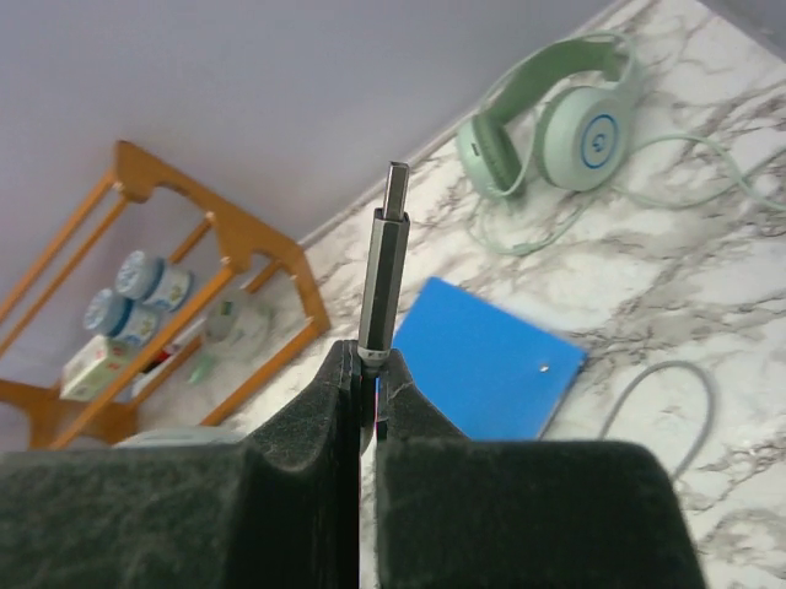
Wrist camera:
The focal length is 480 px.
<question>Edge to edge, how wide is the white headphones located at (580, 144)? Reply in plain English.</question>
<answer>Something like 18.8 centimetres.</answer>
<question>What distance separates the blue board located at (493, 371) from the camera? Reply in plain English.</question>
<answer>50.0 centimetres from the camera.</answer>
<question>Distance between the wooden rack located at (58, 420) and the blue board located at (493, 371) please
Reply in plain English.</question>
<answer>Somewhere around 73.6 centimetres.</answer>
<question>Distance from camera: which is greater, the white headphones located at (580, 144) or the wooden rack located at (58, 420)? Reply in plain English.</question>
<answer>The wooden rack is deeper.</answer>
